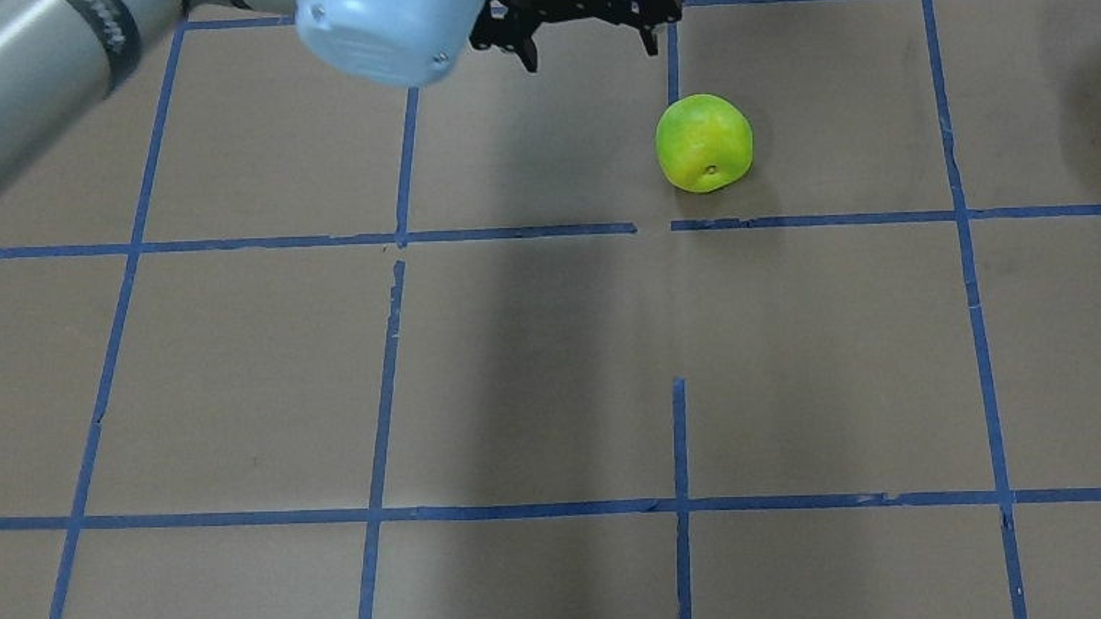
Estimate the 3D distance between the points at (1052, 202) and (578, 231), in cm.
40.9
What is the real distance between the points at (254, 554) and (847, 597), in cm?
45.4
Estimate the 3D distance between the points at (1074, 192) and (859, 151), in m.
0.185
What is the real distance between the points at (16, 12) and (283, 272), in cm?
51.6
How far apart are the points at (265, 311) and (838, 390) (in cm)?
48.9
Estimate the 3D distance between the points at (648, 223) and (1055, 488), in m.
0.389
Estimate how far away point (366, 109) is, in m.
0.951
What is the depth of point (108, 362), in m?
0.863
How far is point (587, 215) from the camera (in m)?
0.896
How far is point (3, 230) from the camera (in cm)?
91.7
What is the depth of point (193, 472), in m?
0.816
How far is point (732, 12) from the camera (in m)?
0.977
